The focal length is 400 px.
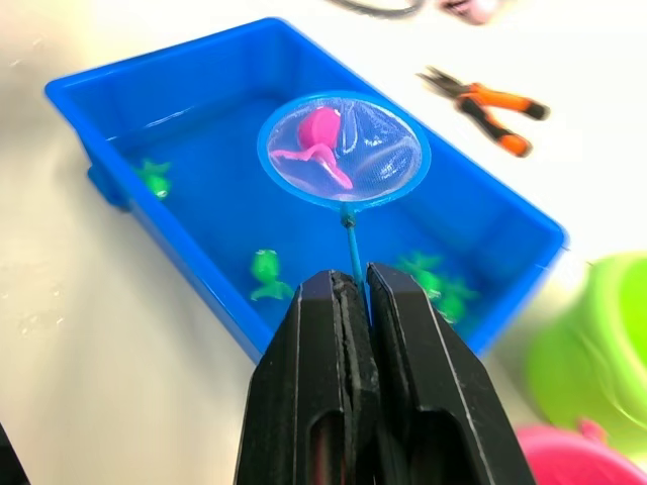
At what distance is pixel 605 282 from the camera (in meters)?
0.20

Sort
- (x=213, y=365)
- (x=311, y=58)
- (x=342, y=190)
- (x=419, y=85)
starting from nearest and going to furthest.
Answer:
(x=342, y=190) < (x=213, y=365) < (x=311, y=58) < (x=419, y=85)

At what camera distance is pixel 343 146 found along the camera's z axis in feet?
0.60

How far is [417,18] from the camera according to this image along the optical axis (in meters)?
0.54

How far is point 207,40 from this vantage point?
30.6 centimetres

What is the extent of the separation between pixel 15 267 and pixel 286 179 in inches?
8.13

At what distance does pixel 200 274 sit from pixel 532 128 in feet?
1.30

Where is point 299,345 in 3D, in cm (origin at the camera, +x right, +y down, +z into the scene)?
(-0.4, 1.7, 6.4)

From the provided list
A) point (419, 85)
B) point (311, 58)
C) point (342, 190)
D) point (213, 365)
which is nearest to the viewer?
point (342, 190)

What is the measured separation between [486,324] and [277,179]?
0.437ft

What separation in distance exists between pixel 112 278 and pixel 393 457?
245 mm

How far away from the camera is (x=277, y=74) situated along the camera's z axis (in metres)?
0.36

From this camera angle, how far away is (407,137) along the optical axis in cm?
18.7

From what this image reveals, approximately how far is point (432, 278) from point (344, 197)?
13.7cm

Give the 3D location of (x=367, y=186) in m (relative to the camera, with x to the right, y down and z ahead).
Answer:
(0.019, -0.023, 0.170)

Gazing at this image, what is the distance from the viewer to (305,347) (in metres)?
0.06

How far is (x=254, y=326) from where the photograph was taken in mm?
192

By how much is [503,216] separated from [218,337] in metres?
0.20

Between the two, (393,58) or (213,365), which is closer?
(213,365)

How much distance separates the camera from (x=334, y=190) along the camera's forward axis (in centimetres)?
16.7

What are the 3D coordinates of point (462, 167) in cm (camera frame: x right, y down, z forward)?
(9.5, -5.0, 26.8)

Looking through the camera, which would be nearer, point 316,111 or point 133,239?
point 316,111
